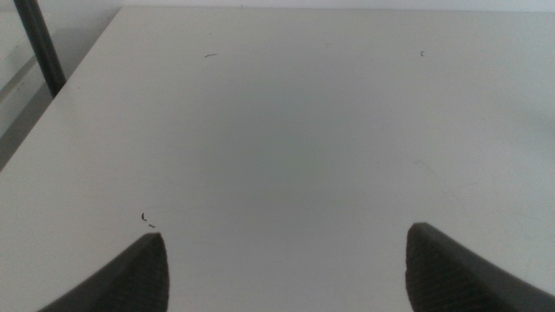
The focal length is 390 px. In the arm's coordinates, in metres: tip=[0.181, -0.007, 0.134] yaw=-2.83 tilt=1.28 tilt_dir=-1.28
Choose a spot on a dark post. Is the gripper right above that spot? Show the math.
Dark post: at (39, 47)
Going straight down, the gripper lands: below the picture
Gap right in the picture: about -0.233 m
Gap up in the picture: about 0.303 m
Picture right, in the arm's axes = (cos(yaw), sin(yaw)) = (cos(-2.83), sin(-2.83)) = (-0.952, -0.307)
Picture up, in the arm's axes = (-sin(yaw), cos(yaw)) = (0.307, -0.952)
Move = gap right * picture right + gap up * picture up = -0.233 * (-0.952, -0.307) + 0.303 * (0.307, -0.952) = (0.315, -0.217) m
New position = tip + move = (0.181, -0.007) + (0.315, -0.217) = (0.496, -0.224) m
Length of the move = sqrt(0.315^2 + (-0.217)^2) = 0.383 m
Lined up (within 0.02 m)? 0.383 >= 0.02, so no
